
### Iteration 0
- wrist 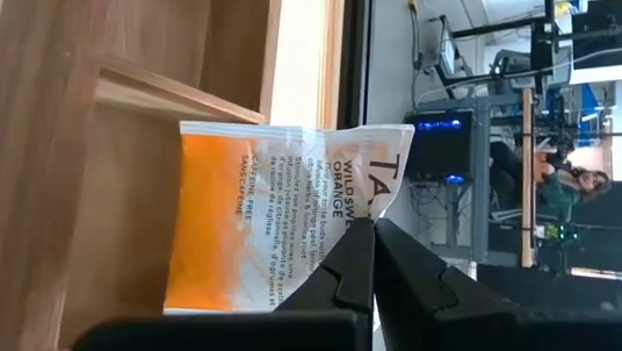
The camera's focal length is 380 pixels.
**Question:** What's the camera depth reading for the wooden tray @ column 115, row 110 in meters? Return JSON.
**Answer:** {"estimate_m": 0.151}


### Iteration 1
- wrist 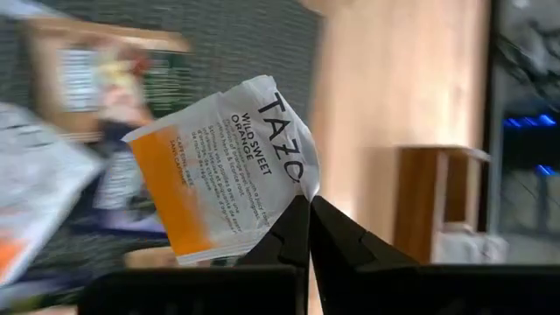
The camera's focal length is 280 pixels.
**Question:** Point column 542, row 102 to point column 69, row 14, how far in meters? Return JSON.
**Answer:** {"estimate_m": 3.100}

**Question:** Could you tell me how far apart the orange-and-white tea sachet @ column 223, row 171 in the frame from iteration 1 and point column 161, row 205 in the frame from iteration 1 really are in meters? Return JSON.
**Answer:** {"estimate_m": 0.034}


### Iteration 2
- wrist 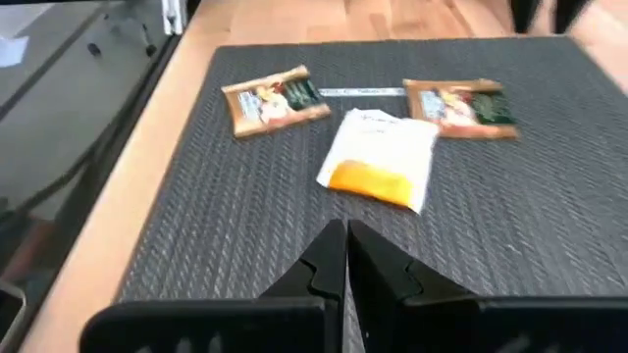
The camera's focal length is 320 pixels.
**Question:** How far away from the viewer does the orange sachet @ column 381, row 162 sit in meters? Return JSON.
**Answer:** {"estimate_m": 0.215}

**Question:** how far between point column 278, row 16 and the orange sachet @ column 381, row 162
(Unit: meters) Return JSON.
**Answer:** {"estimate_m": 0.259}

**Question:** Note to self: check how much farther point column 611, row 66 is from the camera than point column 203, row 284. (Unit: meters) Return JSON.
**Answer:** {"estimate_m": 0.107}

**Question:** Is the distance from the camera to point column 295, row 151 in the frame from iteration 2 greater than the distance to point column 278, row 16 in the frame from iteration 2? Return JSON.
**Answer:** {"estimate": false}


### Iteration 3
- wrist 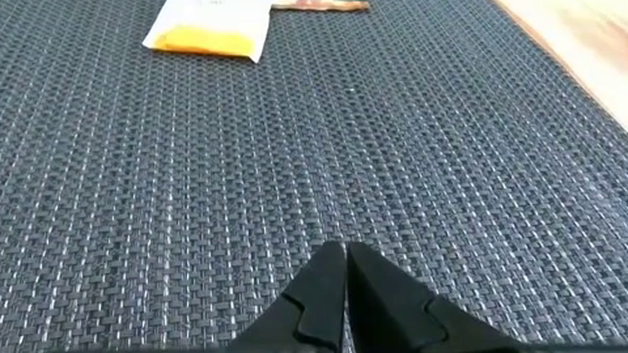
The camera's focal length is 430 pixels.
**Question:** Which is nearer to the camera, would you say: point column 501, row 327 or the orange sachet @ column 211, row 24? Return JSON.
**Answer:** {"estimate": "point column 501, row 327"}

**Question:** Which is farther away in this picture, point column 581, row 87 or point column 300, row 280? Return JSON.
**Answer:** {"estimate": "point column 581, row 87"}

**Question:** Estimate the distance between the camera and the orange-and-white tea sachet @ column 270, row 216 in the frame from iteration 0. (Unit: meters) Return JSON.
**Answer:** {"estimate_m": 0.121}

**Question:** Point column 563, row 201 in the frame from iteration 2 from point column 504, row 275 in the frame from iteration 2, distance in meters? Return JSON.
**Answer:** {"estimate_m": 0.071}


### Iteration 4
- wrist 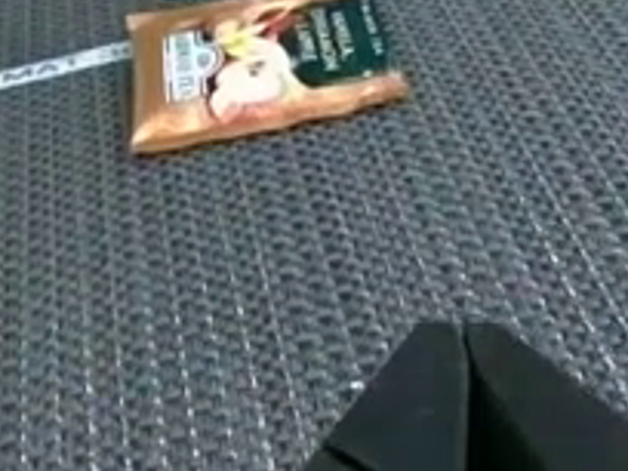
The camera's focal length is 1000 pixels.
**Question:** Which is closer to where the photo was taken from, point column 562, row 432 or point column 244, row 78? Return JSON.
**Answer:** {"estimate": "point column 562, row 432"}

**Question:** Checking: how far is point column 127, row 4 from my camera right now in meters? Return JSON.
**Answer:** {"estimate_m": 0.337}

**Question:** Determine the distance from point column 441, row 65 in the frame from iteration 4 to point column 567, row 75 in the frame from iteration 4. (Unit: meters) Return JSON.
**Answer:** {"estimate_m": 0.037}

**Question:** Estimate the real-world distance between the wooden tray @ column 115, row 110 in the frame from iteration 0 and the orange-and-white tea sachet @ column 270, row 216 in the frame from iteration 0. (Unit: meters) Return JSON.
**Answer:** {"estimate_m": 0.080}

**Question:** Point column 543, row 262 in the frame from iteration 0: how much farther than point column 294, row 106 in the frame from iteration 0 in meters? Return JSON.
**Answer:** {"estimate_m": 2.434}

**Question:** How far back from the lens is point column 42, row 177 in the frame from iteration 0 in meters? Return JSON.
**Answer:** {"estimate_m": 0.104}

